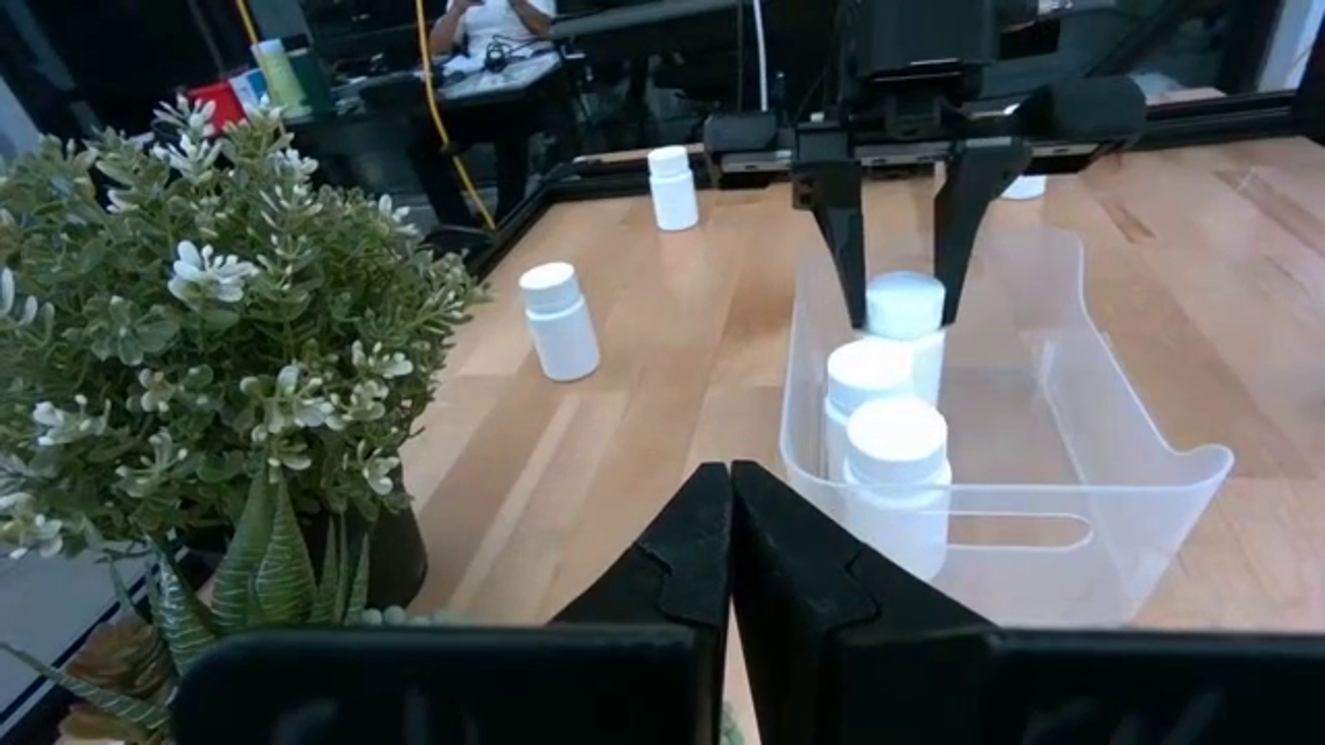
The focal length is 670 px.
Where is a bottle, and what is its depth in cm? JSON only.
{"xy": [549, 286], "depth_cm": 42.7}
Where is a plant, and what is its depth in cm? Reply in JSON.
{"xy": [232, 307], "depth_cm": 20.1}
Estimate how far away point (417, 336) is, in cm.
24.2
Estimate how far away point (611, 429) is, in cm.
40.9
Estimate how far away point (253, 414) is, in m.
0.205
